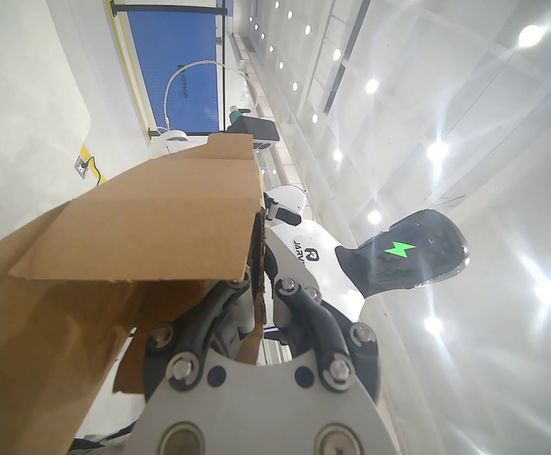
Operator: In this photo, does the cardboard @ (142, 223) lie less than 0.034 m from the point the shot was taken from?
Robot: Nope
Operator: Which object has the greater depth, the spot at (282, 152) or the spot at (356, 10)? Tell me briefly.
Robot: Farther: the spot at (282, 152)
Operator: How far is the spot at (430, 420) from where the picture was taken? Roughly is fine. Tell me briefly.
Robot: 3.2 m from the camera.
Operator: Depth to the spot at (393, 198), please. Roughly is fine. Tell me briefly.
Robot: Around 4.0 m.
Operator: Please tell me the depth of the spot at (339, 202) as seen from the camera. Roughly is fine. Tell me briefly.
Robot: Close to 5.1 m.
